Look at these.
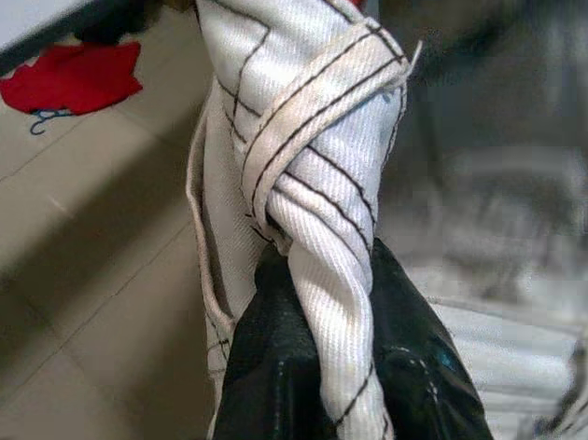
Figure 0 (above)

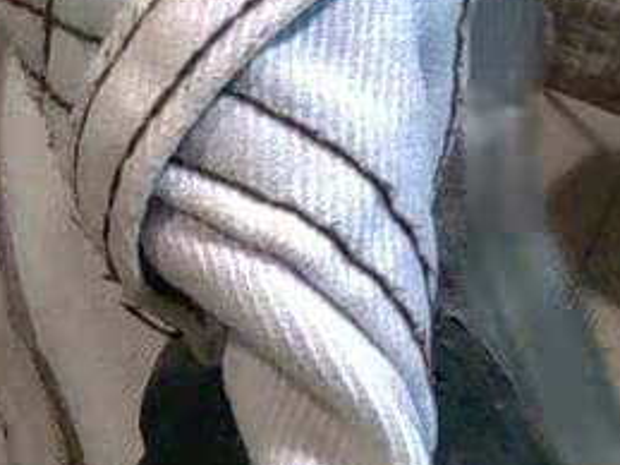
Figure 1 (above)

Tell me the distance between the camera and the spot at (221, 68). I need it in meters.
around 0.061 m
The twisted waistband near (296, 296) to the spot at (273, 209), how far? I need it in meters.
around 0.006 m
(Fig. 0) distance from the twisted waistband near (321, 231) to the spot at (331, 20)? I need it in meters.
around 0.038 m
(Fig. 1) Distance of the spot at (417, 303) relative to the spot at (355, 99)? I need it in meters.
around 0.014 m
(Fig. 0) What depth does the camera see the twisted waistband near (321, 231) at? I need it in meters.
around 0.059 m
